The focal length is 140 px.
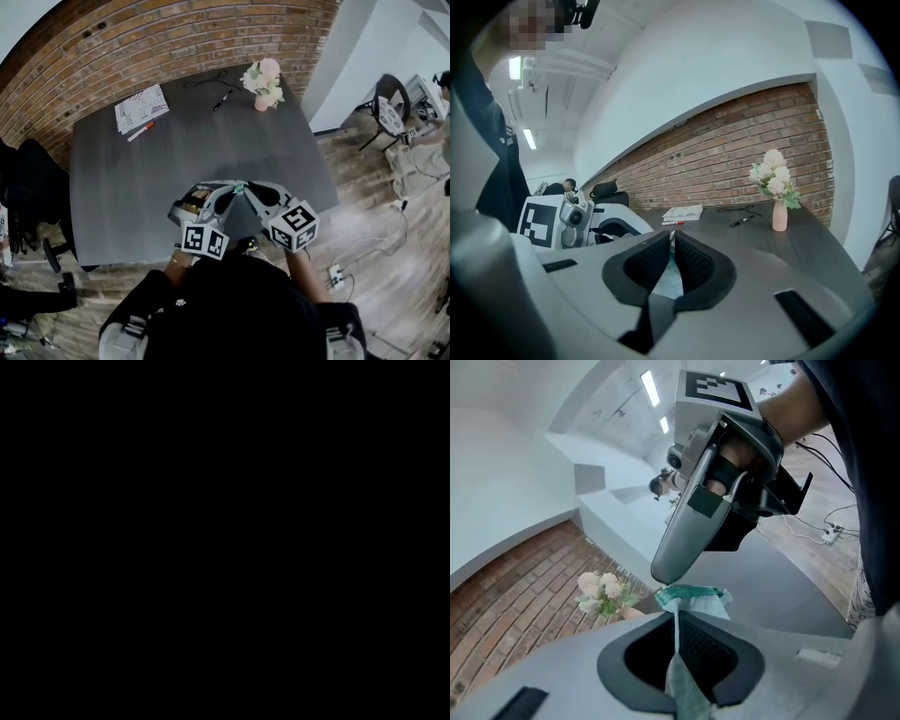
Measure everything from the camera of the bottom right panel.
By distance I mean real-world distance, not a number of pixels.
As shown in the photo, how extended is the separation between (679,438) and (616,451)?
3.421 metres

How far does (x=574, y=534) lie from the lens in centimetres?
81.7

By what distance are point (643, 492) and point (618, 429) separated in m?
1.724

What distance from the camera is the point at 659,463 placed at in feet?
13.873

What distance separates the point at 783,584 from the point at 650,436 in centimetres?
492.3

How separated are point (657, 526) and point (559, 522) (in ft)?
4.795

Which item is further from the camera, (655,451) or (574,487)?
(655,451)

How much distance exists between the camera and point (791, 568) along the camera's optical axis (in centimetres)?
23.1

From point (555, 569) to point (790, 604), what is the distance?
929mm

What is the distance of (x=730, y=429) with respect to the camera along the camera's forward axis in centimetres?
8.0

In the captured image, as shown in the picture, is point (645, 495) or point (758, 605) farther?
point (645, 495)

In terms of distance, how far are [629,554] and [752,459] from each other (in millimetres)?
955

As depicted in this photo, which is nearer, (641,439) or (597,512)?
(597,512)

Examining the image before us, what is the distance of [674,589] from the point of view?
117 mm

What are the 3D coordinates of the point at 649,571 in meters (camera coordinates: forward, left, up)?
(1.002, 0.194, -0.234)

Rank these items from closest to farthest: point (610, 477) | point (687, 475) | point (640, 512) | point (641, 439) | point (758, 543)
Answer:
1. point (687, 475)
2. point (758, 543)
3. point (610, 477)
4. point (640, 512)
5. point (641, 439)

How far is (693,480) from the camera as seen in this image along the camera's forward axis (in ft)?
0.289

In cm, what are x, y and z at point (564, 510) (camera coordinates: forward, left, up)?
(69.2, 67.9, 18.8)

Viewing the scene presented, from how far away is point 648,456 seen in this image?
415.5 cm

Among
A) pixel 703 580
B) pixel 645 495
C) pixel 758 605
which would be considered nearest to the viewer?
pixel 758 605

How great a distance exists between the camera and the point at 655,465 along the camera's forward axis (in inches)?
169.09

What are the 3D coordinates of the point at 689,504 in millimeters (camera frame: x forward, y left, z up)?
(87, -10, 23)

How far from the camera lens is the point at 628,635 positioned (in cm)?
6.4
